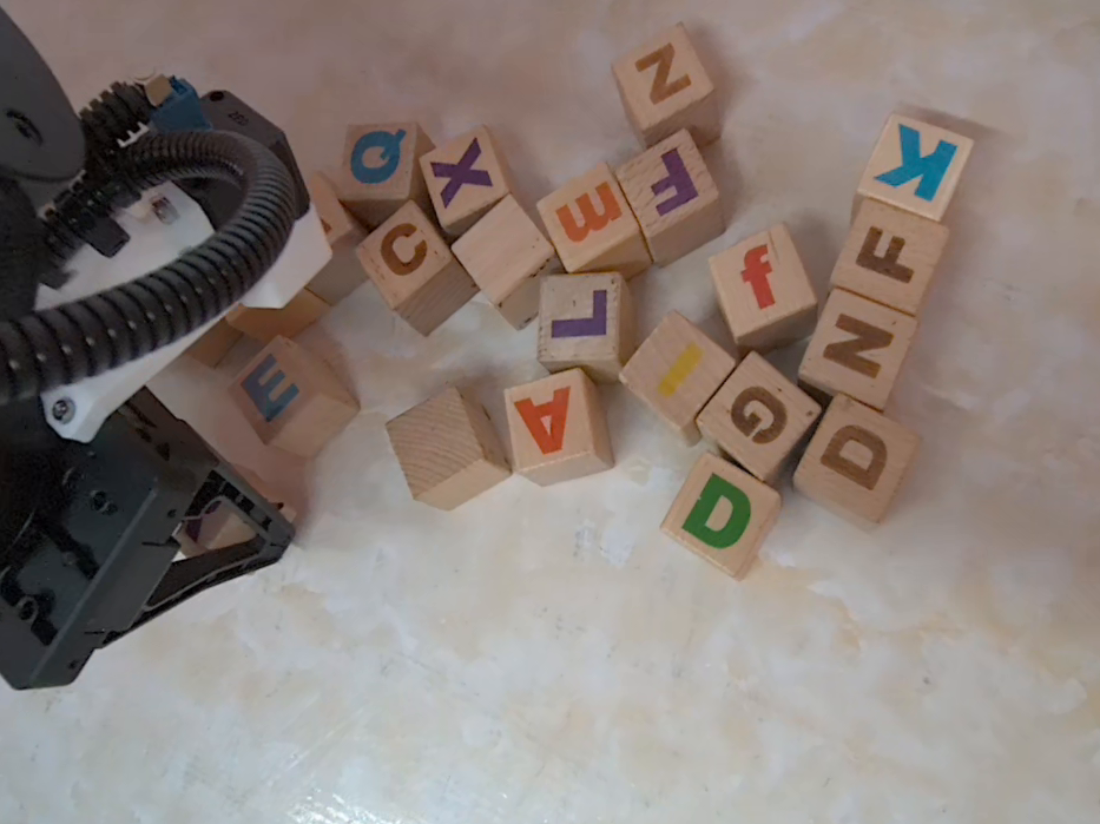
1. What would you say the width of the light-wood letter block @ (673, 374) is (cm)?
2.9 centimetres
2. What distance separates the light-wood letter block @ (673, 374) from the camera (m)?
0.265 metres
